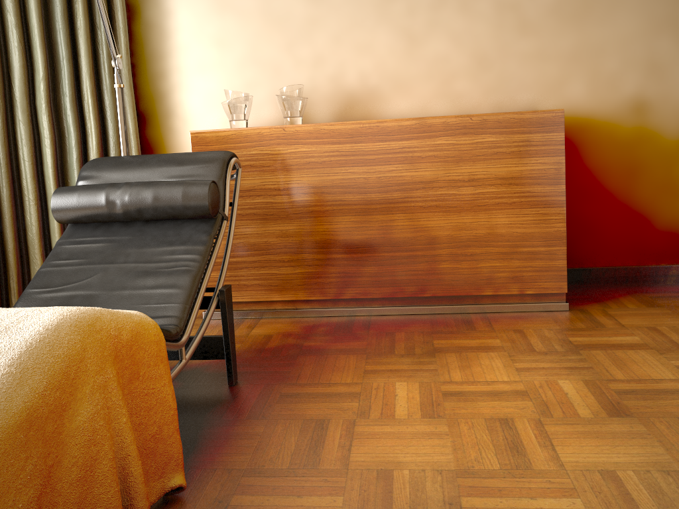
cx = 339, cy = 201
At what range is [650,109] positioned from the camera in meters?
2.91

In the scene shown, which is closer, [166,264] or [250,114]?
[166,264]

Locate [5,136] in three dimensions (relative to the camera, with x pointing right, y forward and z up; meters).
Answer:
(-1.51, 2.64, 0.29)

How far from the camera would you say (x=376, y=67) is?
3020 mm

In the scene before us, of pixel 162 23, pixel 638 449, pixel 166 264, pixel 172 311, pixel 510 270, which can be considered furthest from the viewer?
pixel 162 23

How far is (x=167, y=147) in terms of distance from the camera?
10.4 ft

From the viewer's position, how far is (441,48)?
2.98 metres

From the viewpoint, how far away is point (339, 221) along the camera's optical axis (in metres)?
2.68

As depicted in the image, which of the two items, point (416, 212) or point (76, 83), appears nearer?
point (416, 212)

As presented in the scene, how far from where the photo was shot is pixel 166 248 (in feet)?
6.30

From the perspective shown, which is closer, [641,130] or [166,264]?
[166,264]

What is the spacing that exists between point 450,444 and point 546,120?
153 centimetres

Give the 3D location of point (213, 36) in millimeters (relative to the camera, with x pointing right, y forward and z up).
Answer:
(-663, 3088, 874)

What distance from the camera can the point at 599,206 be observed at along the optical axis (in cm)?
298

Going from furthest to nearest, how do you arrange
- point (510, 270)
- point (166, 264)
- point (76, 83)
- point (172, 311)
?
point (76, 83)
point (510, 270)
point (166, 264)
point (172, 311)

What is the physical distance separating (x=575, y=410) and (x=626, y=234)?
158 centimetres

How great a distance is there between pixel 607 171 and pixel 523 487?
2.04 meters

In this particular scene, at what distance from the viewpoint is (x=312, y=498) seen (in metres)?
1.33

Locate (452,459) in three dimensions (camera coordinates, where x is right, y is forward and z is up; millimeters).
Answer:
(282, 1462, -644)

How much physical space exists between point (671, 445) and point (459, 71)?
6.53 feet

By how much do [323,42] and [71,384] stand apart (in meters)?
2.34

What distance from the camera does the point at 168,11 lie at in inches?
122

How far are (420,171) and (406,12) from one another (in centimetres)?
90
